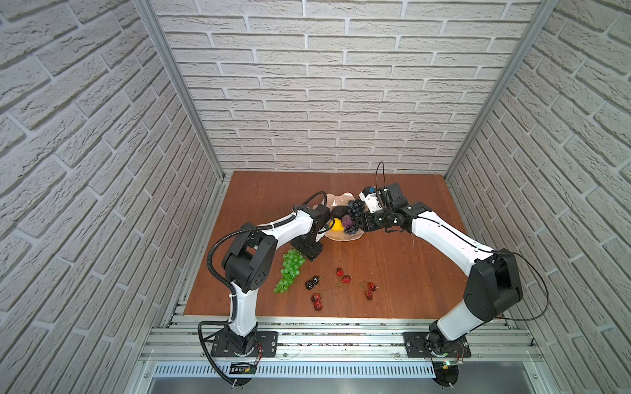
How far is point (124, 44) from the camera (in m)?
0.655
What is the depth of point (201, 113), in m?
1.012
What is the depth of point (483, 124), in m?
1.012
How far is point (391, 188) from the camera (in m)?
0.687
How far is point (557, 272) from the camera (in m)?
0.687
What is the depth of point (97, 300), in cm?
58.0
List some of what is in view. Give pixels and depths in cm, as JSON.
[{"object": "purple fake fig", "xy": [347, 220], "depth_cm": 100.1}, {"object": "aluminium front rail frame", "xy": [306, 348], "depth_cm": 74.8}, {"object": "black fake berry pair", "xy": [309, 284], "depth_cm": 86.0}]
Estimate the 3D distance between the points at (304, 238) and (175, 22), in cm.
80.8
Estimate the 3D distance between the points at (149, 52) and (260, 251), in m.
0.757
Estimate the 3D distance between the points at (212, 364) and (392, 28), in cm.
118.8
